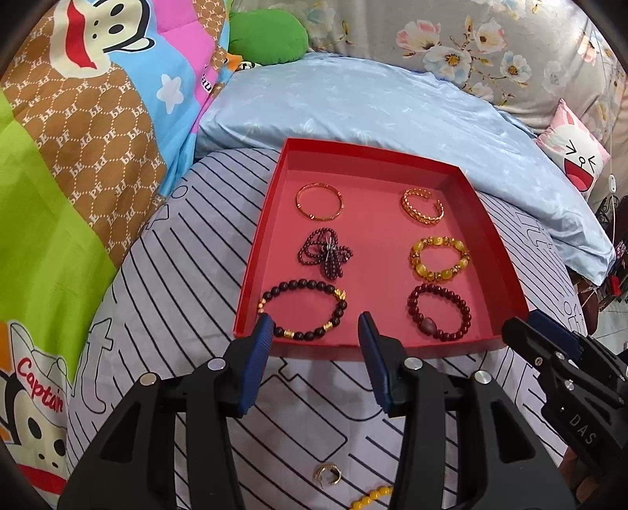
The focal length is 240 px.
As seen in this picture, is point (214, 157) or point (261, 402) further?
point (214, 157)

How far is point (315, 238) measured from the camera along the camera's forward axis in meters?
0.239

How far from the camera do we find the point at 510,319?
0.360 feet

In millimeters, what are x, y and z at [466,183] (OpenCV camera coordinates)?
(199, -93, 258)

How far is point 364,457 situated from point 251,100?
52.8 cm

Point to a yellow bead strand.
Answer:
[373,498]

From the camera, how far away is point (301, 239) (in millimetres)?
238

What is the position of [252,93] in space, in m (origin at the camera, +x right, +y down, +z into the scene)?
(-0.126, -0.331, 0.404)

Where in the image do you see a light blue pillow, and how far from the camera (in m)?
(373, 102), 0.433 m

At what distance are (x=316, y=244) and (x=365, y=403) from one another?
148 mm

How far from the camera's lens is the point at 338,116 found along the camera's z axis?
352mm

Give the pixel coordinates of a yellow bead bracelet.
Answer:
[422, 270]

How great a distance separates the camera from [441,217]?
0.873 feet

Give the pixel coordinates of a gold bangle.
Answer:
(310, 215)

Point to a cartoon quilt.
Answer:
(78, 156)

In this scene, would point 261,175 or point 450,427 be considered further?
point 261,175

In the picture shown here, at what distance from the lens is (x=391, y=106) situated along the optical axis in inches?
17.09

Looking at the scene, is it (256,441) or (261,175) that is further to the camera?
(261,175)

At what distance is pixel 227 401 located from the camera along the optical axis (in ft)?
0.206

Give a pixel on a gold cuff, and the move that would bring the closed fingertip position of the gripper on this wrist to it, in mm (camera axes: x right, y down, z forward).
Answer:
(422, 220), offset (130, -76, 136)

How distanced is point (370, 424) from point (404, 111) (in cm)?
54.0

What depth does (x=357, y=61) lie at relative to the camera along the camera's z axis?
2.397 feet

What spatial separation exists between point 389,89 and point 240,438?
0.769m
